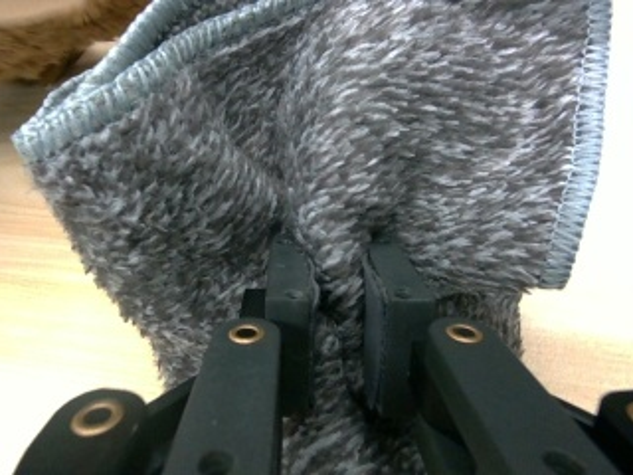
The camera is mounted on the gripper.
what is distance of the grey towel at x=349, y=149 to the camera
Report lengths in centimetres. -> 8.6 cm or so.
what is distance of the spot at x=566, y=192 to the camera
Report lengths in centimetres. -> 8.5 cm or so.
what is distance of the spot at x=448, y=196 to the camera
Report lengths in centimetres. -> 9.2 cm or so.
